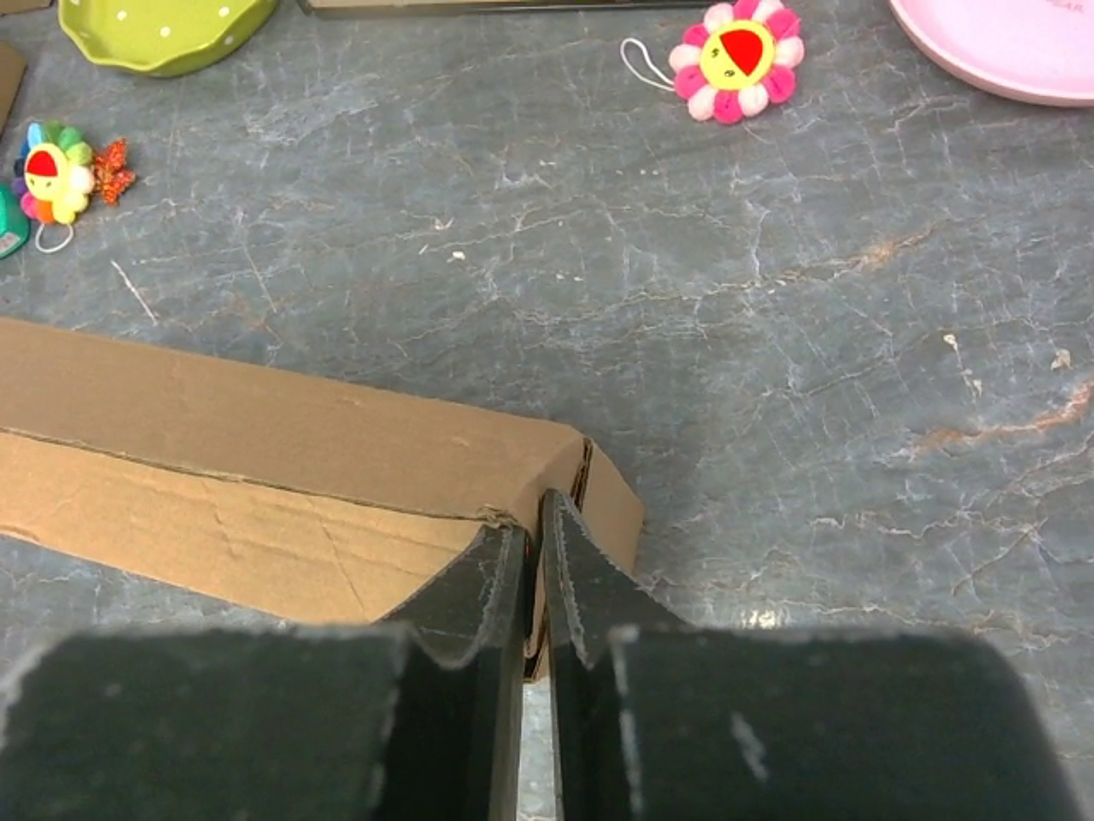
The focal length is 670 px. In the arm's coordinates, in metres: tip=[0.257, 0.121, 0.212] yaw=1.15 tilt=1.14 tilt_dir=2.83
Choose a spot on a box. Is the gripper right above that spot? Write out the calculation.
Box: at (286, 495)
Going straight down, the gripper lands at: (535, 505)
Gap right in the picture ≈ -0.067 m
Gap up in the picture ≈ 0.005 m
Picture right, in the arm's axes = (cos(yaw), sin(yaw)) = (cos(1.15), sin(1.15)) = (0.408, 0.913)
Picture up, in the arm's axes = (-sin(yaw), cos(yaw)) = (-0.913, 0.408)
Move = gap right * picture right + gap up * picture up = -0.067 * (0.408, 0.913) + 0.005 * (-0.913, 0.408) = (-0.032, -0.059) m
Target = tip + move = (0.257, 0.121) + (-0.032, -0.059) = (0.225, 0.062) m
Distance to move = sqrt((-0.032)^2 + (-0.059)^2) = 0.067 m
Lined up (within 0.02 m)? 0.067 >= 0.02, so no
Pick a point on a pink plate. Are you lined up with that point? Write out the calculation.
Pink plate: at (1019, 50)
Going straight down, the gripper lands at: (535, 505)
Gap right in the picture ≈ 0.210 m
Gap up in the picture ≈ 0.247 m
Picture right, in the arm's axes = (cos(yaw), sin(yaw)) = (cos(1.15), sin(1.15)) = (0.408, 0.913)
Picture up, in the arm's axes = (-sin(yaw), cos(yaw)) = (-0.913, 0.408)
Move = gap right * picture right + gap up * picture up = 0.210 * (0.408, 0.913) + 0.247 * (-0.913, 0.408) = (-0.140, 0.293) m
Target = tip + move = (0.257, 0.121) + (-0.140, 0.293) = (0.117, 0.414) m
Distance to move = sqrt((-0.140)^2 + 0.293^2) = 0.325 m
Lined up (within 0.02 m)? 0.325 >= 0.02, so no
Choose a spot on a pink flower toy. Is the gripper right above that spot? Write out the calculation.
Pink flower toy: at (735, 60)
Going straight down, the gripper lands at: (535, 505)
Gap right in the picture ≈ 0.070 m
Gap up in the picture ≈ 0.262 m
Picture right, in the arm's axes = (cos(yaw), sin(yaw)) = (cos(1.15), sin(1.15)) = (0.408, 0.913)
Picture up, in the arm's axes = (-sin(yaw), cos(yaw)) = (-0.913, 0.408)
Move = gap right * picture right + gap up * picture up = 0.070 * (0.408, 0.913) + 0.262 * (-0.913, 0.408) = (-0.211, 0.171) m
Target = tip + move = (0.257, 0.121) + (-0.211, 0.171) = (0.046, 0.292) m
Distance to move = sqrt((-0.211)^2 + 0.171^2) = 0.272 m
Lined up (within 0.02 m)? 0.272 >= 0.02, so no
